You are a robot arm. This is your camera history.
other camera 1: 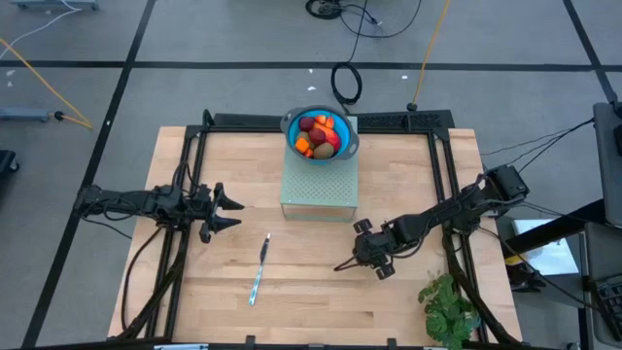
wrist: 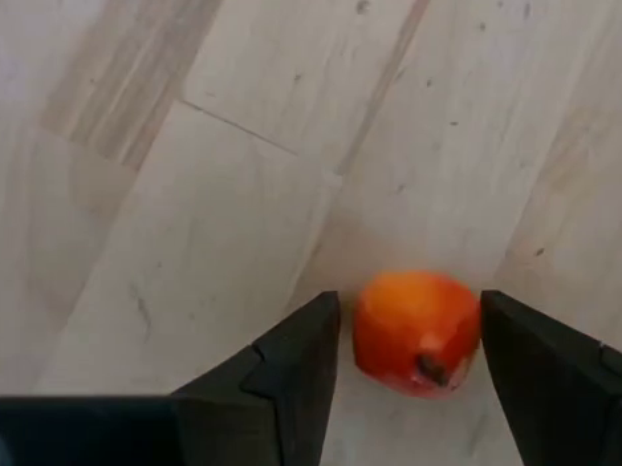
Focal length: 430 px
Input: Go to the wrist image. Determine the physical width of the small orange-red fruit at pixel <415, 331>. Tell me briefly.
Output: The small orange-red fruit at pixel <415, 331>: about 2.9 cm.
